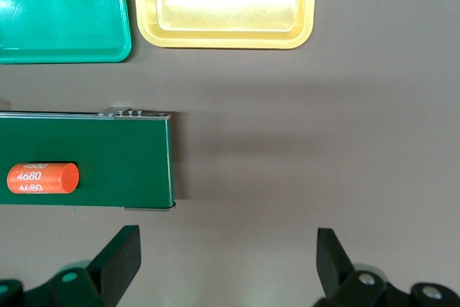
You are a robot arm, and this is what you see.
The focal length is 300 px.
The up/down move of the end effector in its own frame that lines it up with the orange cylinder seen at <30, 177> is 2 in down.
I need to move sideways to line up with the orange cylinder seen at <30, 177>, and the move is 12 in left.
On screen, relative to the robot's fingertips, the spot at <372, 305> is lower.
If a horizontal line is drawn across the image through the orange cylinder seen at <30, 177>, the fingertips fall below it.
